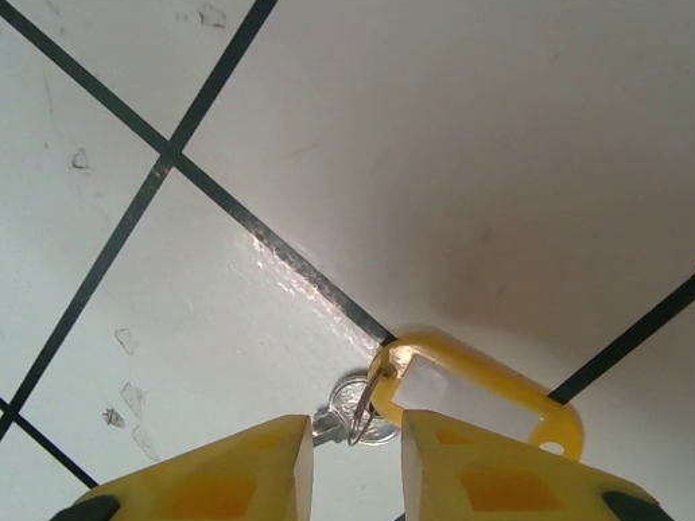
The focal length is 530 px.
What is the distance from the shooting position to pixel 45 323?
145 mm

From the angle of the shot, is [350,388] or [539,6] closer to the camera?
[539,6]

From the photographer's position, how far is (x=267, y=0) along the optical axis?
0.105 meters

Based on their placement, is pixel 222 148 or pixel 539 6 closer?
pixel 539 6

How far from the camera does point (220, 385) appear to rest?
0.446 ft

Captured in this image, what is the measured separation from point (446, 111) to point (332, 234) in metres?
0.035

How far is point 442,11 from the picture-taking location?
3.83 inches

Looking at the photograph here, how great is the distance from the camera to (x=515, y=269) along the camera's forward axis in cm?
10.8

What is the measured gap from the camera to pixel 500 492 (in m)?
0.073

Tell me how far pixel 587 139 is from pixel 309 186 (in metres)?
0.056

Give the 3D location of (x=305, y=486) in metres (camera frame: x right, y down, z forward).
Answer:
(-0.007, 0.036, 0.085)

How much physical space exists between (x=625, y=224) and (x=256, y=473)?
7.9 cm

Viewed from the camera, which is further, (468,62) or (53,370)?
(53,370)

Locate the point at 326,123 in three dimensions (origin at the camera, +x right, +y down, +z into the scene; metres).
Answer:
(-0.004, -0.028, 0.109)

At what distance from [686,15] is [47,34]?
0.130 m

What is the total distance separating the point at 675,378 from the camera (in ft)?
0.351

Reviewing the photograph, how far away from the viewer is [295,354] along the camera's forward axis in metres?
0.128

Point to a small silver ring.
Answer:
(361, 405)

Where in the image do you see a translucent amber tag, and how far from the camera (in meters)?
[480, 397], 0.119 meters
